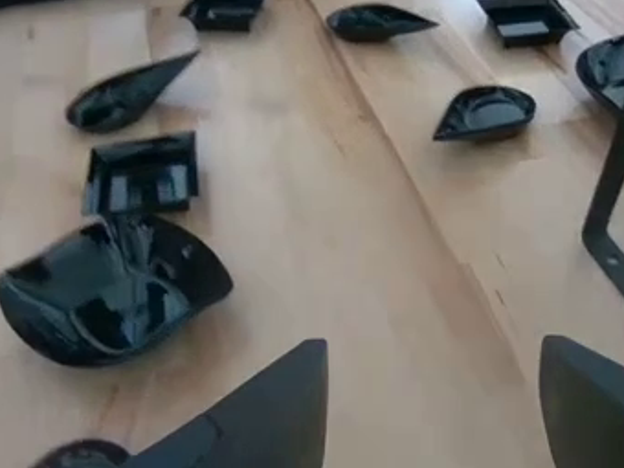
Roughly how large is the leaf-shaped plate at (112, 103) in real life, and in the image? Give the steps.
Actual span ≈ 7.9 cm
Edge pixels: (73, 124), (183, 69)
Span in the image = √((183 - 73)² + (124 - 69)²) = 123 px
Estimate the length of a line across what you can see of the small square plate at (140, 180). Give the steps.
Actual span ≈ 6.2 cm
Edge pixels: (87, 177), (195, 171)
Span in the image = √((195 - 87)² + (177 - 171)²) = 108 px
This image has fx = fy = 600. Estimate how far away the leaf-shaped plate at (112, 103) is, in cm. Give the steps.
Distance = focal length · actual span / span in the image = 600 · 7.9 / 123 = 38.5 cm
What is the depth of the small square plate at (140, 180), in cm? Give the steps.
Distance = focal length · actual span / span in the image = 600 · 6.2 / 108 = 34.4 cm
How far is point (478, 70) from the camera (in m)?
0.427
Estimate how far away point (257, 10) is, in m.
0.478
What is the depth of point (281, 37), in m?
0.465
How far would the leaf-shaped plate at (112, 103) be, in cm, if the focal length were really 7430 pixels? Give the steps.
Distance = focal length · actual span / span in the image = 7430 · 7.9 / 123 = 477.2 cm
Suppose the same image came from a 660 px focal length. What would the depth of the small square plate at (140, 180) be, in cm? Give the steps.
Distance = focal length · actual span / span in the image = 660 · 6.2 / 108 = 37.9 cm
